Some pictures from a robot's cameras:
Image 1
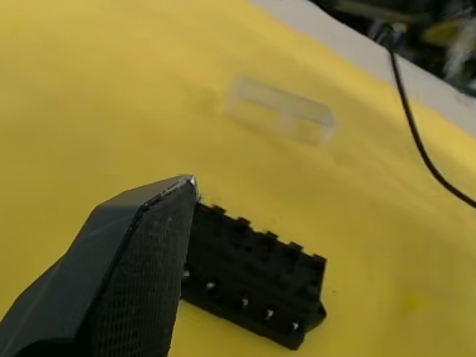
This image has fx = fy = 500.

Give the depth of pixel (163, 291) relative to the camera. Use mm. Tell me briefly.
About 86 mm.

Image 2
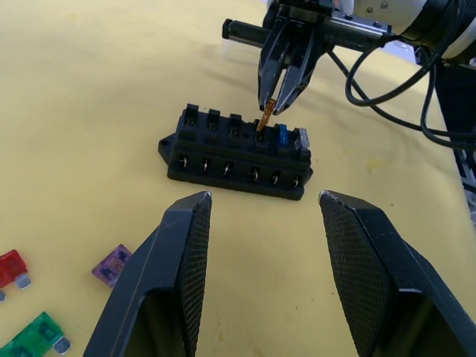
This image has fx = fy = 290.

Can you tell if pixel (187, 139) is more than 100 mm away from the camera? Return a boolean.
true

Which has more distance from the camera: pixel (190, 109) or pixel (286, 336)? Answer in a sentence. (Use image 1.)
Pixel (190, 109) lies farther out.

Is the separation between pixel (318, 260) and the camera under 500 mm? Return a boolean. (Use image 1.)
true

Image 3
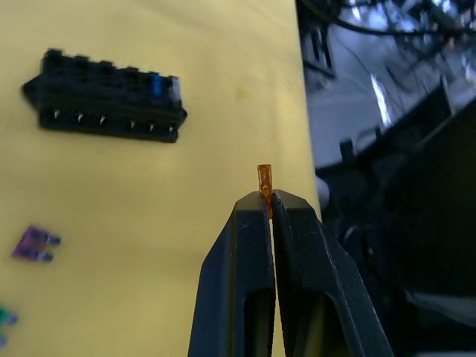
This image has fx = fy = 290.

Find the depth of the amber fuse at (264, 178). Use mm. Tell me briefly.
Around 101 mm.

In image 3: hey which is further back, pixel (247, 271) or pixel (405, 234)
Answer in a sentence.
Pixel (405, 234) is further away.

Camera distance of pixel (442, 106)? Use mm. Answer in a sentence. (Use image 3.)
Pixel (442, 106) sits about 473 mm away.

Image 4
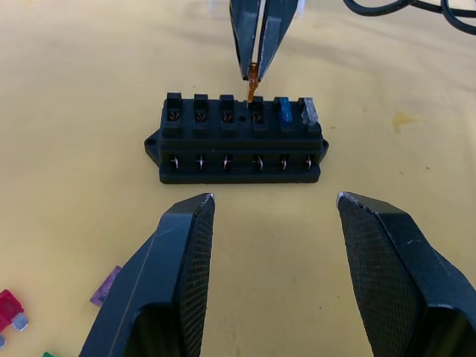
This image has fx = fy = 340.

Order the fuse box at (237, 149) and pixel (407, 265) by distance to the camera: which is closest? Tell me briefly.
Should be pixel (407, 265).

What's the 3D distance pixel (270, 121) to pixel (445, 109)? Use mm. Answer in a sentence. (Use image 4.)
It's about 157 mm.

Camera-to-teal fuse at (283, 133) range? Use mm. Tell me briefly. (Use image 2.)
201 mm or so.

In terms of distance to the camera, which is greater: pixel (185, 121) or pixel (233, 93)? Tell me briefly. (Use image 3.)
Pixel (233, 93).

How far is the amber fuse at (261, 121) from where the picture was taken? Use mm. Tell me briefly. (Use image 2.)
Around 191 mm.

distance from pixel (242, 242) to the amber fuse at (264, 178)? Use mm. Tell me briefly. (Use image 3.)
Roughly 38 mm in a straight line.

